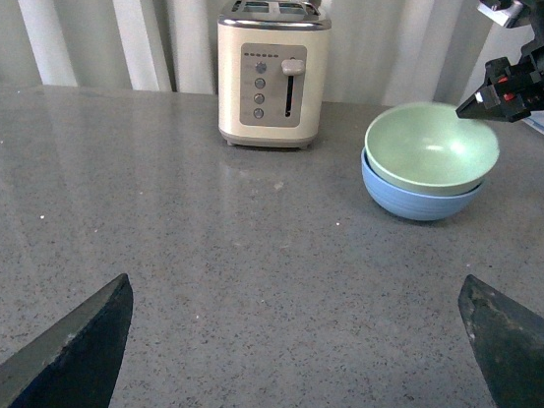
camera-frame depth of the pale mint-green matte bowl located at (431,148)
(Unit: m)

0.502

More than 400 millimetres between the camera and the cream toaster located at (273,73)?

yes

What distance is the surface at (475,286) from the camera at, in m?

0.097

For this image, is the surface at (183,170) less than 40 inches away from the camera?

yes

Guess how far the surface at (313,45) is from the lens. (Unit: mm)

500

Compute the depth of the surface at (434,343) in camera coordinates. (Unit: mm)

312

